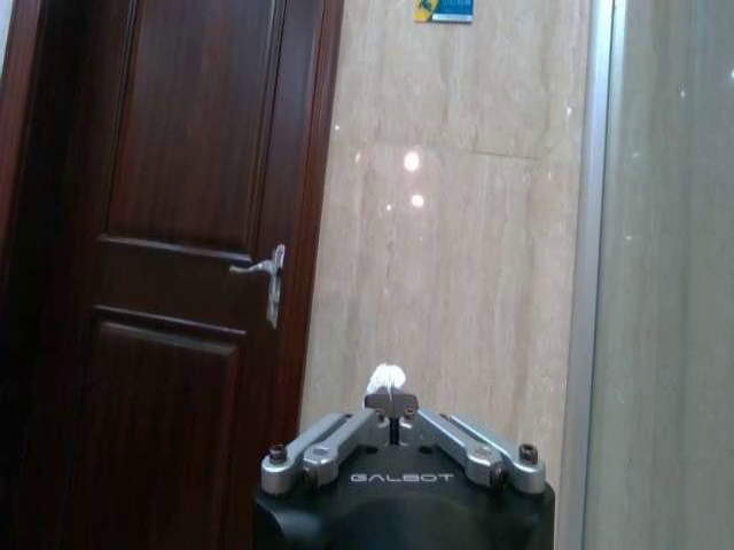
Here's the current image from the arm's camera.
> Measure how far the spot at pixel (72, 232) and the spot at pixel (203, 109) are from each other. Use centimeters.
42.4
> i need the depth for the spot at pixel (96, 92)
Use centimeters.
98.9
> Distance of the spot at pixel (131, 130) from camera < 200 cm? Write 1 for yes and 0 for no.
1
